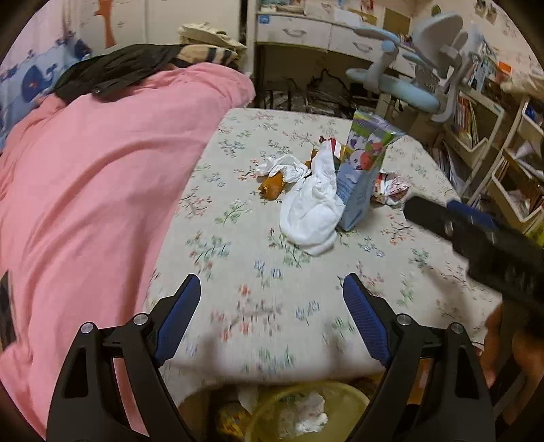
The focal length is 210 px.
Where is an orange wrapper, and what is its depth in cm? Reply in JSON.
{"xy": [272, 187], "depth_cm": 25.2}
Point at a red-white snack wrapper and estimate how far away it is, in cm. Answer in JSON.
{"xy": [389, 187], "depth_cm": 27.0}
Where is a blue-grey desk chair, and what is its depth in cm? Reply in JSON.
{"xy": [409, 93], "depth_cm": 52.4}
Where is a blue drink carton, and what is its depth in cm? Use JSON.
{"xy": [360, 170], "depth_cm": 18.0}
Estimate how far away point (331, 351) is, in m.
0.145
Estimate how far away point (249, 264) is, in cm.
19.7
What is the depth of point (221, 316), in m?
0.161
